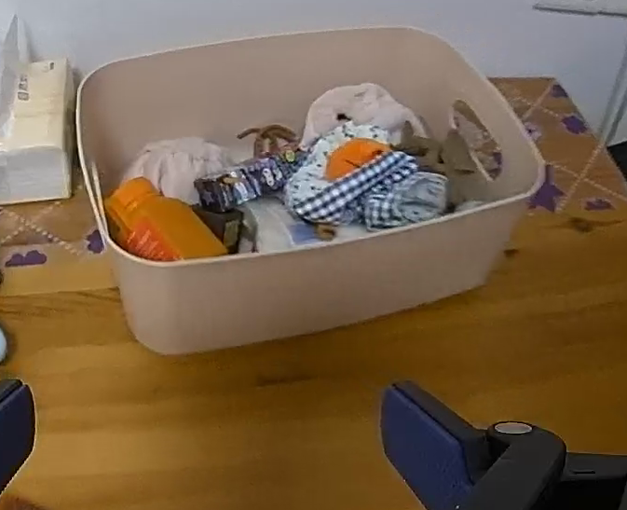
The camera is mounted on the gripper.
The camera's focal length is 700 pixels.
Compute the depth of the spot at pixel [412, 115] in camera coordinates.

55.0 centimetres.

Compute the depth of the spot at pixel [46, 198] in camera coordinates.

55.1 centimetres.

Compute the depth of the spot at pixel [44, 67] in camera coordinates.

56.6 centimetres.

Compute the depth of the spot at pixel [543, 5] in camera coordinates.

66.3 centimetres.

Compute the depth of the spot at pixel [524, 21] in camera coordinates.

68.0 centimetres.

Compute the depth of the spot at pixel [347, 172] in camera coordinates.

45.9 centimetres.

